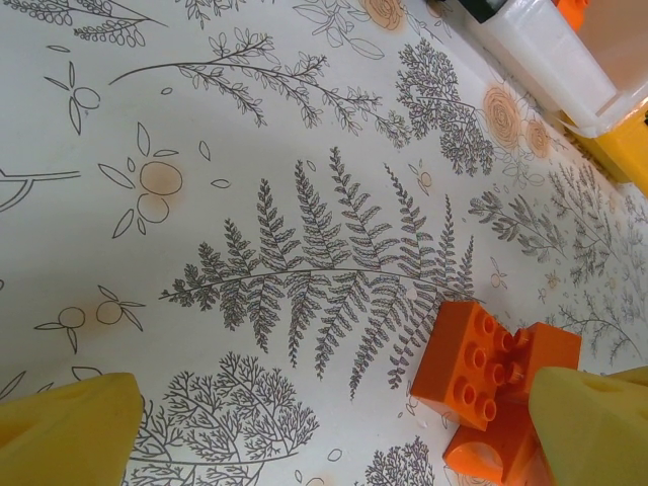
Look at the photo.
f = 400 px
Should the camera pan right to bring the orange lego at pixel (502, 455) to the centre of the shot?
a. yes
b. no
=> a. yes
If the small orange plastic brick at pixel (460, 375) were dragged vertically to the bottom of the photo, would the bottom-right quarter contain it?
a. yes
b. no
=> a. yes
